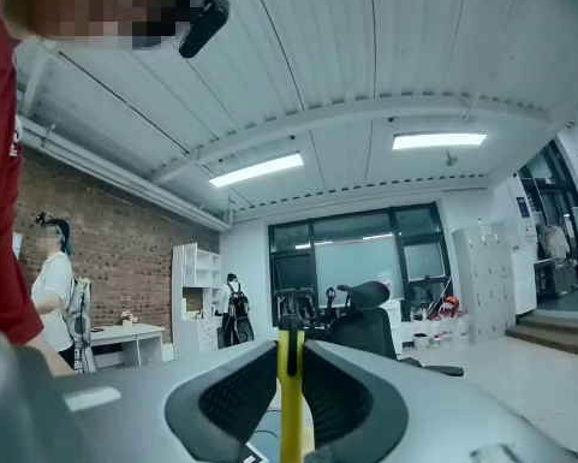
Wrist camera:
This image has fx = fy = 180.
Q1. how far the point at <250, 336> from the point at <203, 213>
Give it in m. Answer in JSON.
A1. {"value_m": 2.18}

Q2. From the camera, how far is the point at <243, 203>? Give it in m. Answer in JSON.
A2. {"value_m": 3.58}

Q3. Is it the case that the point at <250, 336> lies farther from the camera than the point at <203, 213>? Answer in JSON.
A3. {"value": false}

Q4. So how far away from us is the point at <183, 137> in this picture? Give it in m. Answer in JSON.
A4. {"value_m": 1.84}

